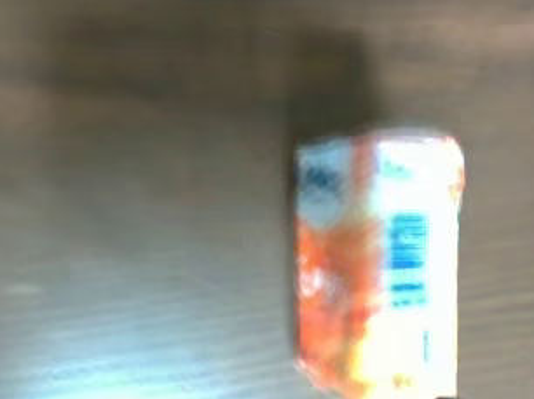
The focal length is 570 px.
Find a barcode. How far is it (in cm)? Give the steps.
Pixel: (409, 227)
Edges: (406, 215), (406, 305)
Apparent size = 305 - 215 = 90 px
Real size ~ 2.1 cm
Depth = focal length * real size / apparent size = 570 * 2.1 / 90 = 13.3 cm
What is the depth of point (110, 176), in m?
0.170
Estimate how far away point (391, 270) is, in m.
0.128
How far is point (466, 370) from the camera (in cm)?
18.5
